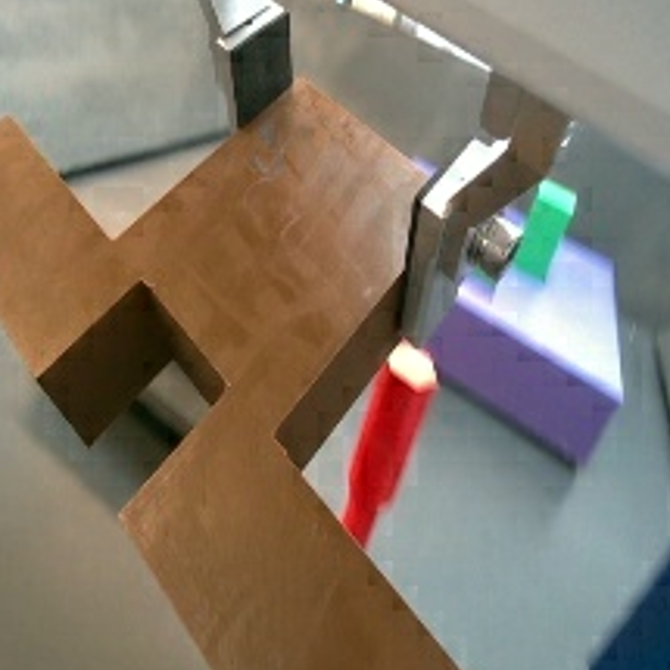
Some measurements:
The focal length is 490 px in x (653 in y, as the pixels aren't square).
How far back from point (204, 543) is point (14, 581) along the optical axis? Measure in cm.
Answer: 10.0 cm
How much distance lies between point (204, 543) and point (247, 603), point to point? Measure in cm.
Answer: 1.3 cm
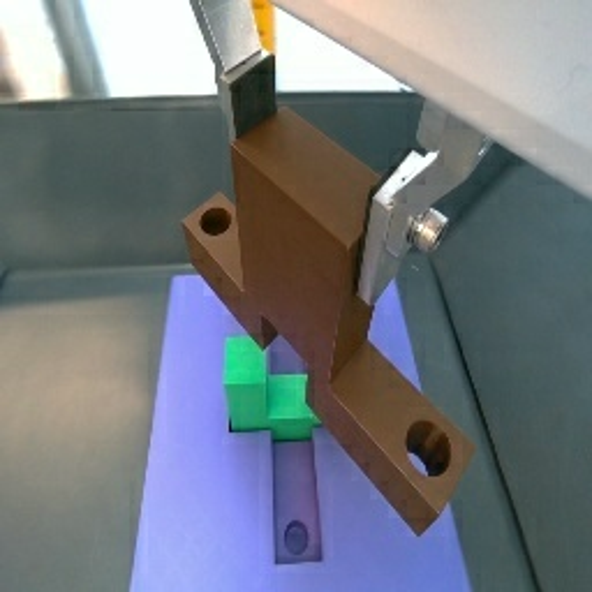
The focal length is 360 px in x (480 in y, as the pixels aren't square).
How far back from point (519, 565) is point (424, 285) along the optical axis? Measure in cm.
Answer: 14.4 cm
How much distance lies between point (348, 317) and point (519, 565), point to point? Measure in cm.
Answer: 27.9 cm
